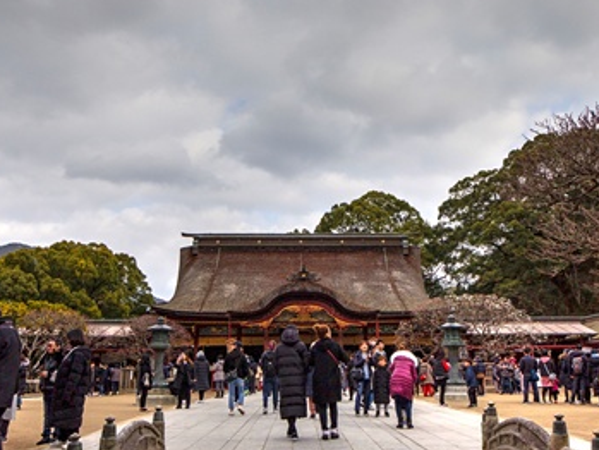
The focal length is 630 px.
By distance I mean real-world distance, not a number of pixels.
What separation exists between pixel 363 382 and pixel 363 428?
2607 mm

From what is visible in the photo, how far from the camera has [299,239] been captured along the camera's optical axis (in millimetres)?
37169

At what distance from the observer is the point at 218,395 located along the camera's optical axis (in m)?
20.0

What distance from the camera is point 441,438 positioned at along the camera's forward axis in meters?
8.74

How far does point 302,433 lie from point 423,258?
36.4 metres

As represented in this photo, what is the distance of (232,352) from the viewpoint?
518 inches

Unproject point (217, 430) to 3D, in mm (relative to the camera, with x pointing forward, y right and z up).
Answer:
(10250, -1323, -3320)

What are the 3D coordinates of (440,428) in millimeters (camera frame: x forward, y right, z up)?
(10092, 2286, -3296)

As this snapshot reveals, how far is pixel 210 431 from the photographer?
10.0m

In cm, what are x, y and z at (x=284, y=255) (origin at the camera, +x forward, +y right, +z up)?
(3675, -87, -176)

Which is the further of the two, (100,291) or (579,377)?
(100,291)

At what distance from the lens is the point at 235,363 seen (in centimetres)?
1288

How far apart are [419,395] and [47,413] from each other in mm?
14361

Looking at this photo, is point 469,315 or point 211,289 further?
point 211,289

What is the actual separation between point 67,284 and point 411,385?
34624 millimetres

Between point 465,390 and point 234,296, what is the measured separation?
17031 millimetres

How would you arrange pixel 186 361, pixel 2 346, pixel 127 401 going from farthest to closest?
1. pixel 127 401
2. pixel 186 361
3. pixel 2 346

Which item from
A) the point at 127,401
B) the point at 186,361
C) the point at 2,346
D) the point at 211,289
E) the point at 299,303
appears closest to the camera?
the point at 2,346

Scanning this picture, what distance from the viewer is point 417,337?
2740cm

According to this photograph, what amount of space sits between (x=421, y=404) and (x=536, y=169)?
27.2 ft

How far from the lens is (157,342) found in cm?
1728

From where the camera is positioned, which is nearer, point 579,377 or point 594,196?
point 594,196

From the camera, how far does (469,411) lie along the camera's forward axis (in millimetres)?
14325
